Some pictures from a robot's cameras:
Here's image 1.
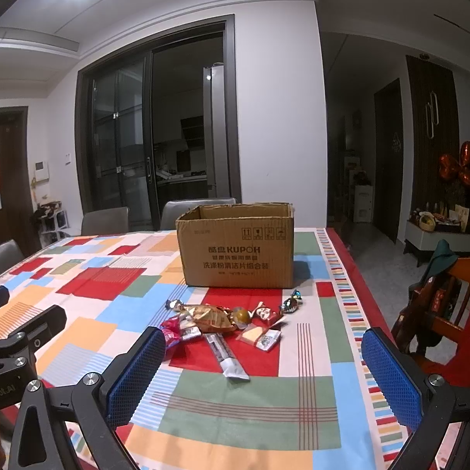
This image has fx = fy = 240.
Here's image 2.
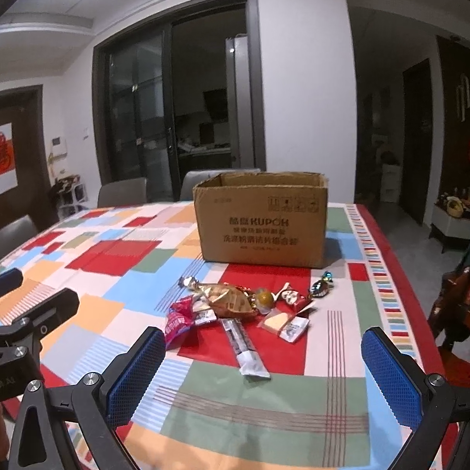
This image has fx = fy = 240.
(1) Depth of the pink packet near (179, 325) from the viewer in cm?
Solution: 27.9cm
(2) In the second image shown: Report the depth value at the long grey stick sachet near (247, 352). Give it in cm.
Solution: 25.4cm
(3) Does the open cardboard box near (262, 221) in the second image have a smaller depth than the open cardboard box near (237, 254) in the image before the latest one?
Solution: yep
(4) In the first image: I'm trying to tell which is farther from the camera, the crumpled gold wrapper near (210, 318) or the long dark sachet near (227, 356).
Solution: the crumpled gold wrapper
